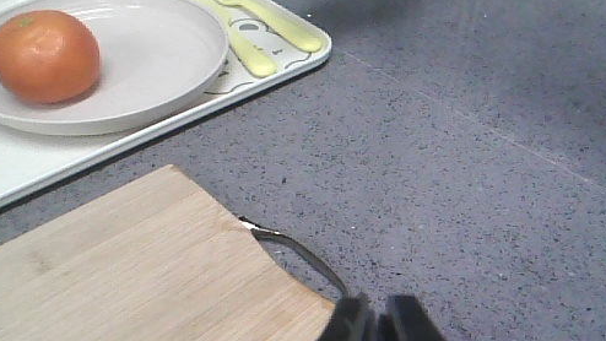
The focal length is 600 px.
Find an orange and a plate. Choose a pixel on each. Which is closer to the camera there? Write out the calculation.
Orange: pixel (44, 52), depth ≈ 41.3 cm
Plate: pixel (163, 45), depth ≈ 52.2 cm
Compare the depths: 41.3 < 52.2
Closer: orange
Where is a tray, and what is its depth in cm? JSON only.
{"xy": [22, 162], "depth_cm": 40.3}
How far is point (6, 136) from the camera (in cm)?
42.1
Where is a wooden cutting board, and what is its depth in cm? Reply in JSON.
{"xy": [128, 309], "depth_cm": 31.2}
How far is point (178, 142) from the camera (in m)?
0.437
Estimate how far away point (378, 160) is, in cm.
43.4
